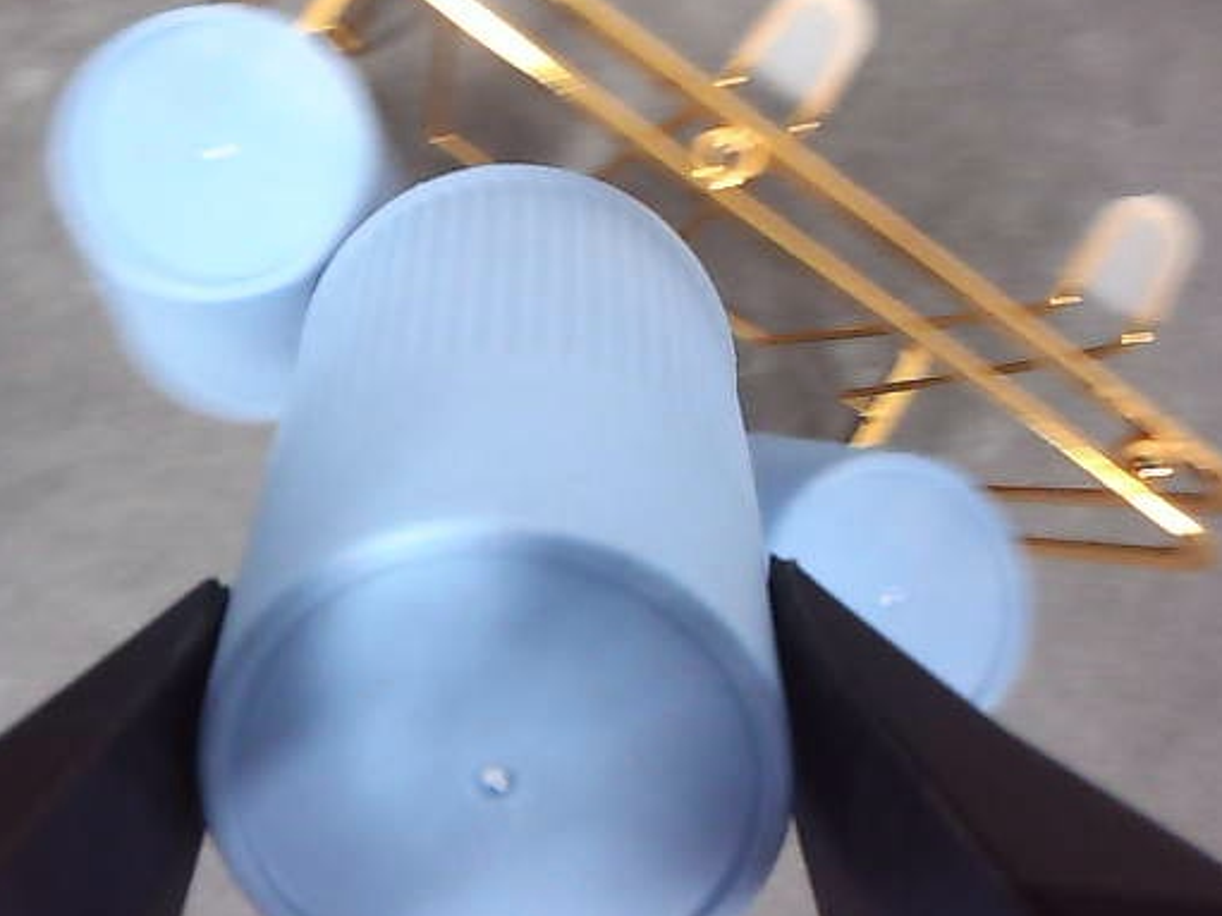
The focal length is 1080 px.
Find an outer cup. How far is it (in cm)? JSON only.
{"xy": [496, 706], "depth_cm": 9.3}
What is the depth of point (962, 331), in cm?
36.5
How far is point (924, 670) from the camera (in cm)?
9.6
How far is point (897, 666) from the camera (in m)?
0.097
